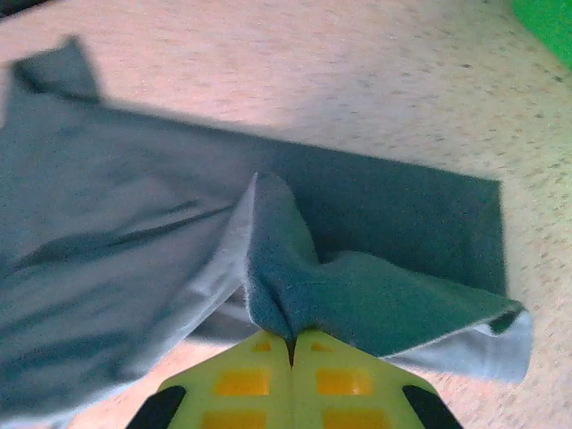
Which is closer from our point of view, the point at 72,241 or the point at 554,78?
the point at 554,78

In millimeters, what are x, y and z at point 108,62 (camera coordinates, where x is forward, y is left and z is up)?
(328, 169, 148)

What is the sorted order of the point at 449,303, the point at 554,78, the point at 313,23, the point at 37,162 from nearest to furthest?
the point at 449,303
the point at 554,78
the point at 313,23
the point at 37,162

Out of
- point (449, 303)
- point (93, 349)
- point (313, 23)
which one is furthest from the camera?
point (93, 349)

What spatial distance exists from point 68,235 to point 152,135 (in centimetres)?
12.1

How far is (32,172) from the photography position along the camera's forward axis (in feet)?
1.10

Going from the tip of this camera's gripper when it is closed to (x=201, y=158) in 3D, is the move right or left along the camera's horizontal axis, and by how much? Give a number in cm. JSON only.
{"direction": "left", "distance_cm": 7.4}

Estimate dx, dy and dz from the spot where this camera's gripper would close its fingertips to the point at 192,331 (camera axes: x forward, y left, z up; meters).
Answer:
(0.196, 0.080, -0.059)

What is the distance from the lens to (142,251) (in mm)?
298

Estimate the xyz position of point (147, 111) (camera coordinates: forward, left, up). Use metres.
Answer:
(0.315, 0.127, 0.097)

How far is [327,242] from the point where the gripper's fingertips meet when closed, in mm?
175

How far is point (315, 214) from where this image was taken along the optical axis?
269 millimetres

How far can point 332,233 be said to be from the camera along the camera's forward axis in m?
0.27

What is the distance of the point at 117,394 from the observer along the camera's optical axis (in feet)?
1.03

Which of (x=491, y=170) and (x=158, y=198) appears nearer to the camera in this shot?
(x=491, y=170)

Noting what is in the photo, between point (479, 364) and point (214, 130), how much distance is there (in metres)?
0.26

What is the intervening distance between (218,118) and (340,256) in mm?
155

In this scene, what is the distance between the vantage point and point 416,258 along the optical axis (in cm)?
24.9

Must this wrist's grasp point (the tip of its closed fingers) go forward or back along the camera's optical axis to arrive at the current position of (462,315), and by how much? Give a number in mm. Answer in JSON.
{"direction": "forward", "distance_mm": 72}

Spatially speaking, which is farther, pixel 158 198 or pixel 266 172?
pixel 158 198

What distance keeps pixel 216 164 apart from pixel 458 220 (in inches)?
7.53

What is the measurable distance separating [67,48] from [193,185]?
201 mm

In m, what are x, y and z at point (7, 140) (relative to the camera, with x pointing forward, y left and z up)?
(0.345, 0.279, 0.077)

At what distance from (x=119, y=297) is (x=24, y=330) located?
99mm

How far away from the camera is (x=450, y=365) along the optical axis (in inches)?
9.08

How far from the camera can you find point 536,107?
0.23m

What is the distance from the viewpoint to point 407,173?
25.4 centimetres
